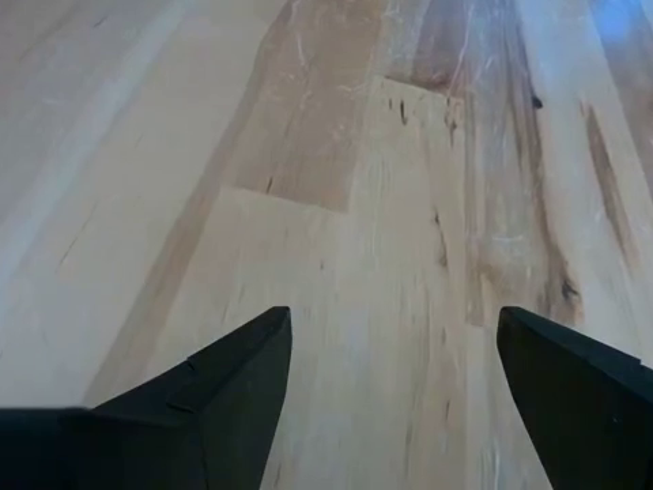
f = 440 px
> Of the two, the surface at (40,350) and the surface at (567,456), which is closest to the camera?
the surface at (567,456)
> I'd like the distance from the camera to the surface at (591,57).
approximately 9.8 in
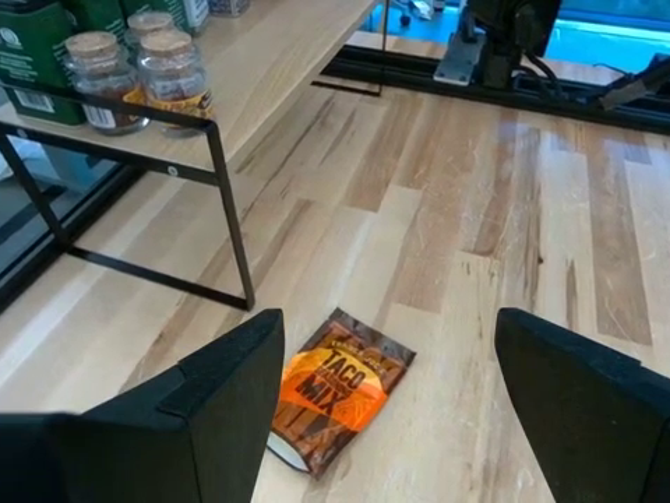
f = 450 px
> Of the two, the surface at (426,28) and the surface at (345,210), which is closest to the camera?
the surface at (345,210)
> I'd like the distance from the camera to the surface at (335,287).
approximately 16.4 in
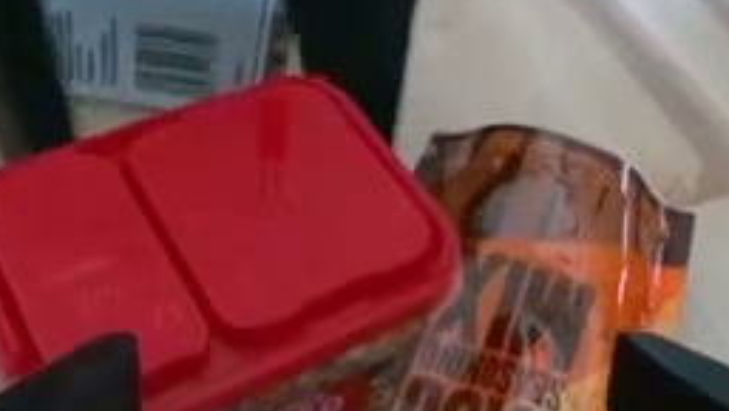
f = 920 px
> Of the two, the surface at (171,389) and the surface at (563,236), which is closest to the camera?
the surface at (171,389)
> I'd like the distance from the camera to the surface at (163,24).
approximately 8.9 in
